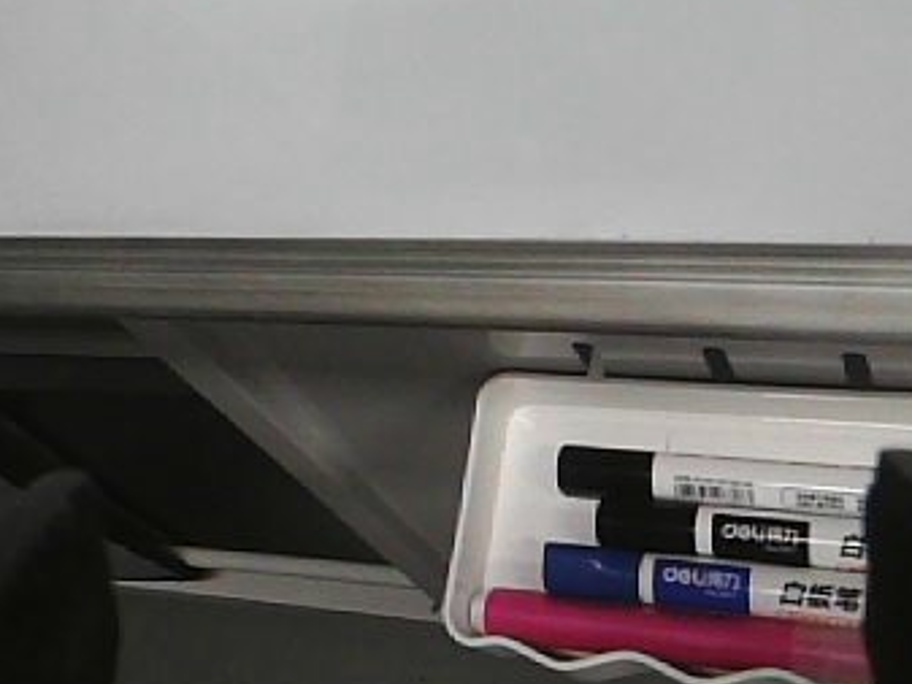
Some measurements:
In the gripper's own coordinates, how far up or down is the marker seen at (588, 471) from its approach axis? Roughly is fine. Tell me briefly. It's 15 centimetres down in the gripper's frame.
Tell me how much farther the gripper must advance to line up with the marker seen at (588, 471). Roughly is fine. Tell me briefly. About 26 centimetres.
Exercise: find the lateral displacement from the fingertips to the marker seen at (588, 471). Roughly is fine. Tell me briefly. It's 4 centimetres to the right.
